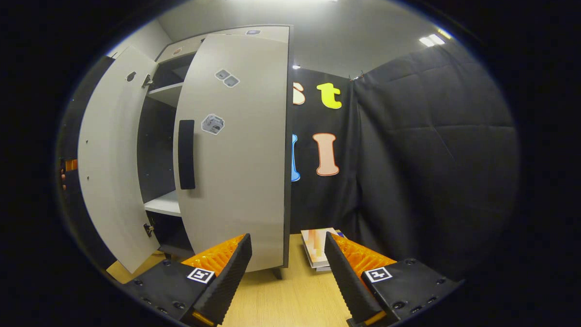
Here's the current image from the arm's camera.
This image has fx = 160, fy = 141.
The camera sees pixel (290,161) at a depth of 0.347 meters.
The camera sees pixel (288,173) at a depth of 0.347 meters.
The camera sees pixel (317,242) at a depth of 0.581 meters.
